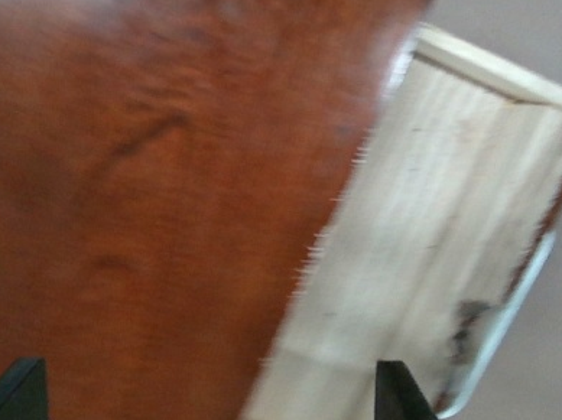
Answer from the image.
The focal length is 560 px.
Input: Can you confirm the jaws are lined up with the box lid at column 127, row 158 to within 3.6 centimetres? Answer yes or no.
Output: No.
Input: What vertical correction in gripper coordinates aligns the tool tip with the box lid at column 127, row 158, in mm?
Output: Move 60 millimetres up.
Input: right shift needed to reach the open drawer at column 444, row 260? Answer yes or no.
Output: Yes.
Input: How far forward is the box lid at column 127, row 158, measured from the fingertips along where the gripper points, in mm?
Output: I'd say 147 millimetres.
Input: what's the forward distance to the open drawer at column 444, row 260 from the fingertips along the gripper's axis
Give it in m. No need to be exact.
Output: Approx. 0.23 metres.
